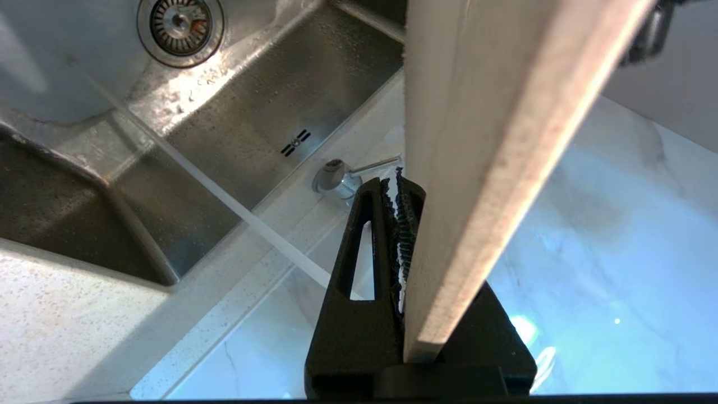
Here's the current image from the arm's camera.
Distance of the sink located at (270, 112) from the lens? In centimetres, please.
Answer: 54.5
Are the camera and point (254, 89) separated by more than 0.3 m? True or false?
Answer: true
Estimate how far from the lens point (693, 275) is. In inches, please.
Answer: 19.2
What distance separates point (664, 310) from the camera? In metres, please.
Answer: 0.474
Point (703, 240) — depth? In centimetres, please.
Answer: 50.4
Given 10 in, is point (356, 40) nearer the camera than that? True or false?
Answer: false
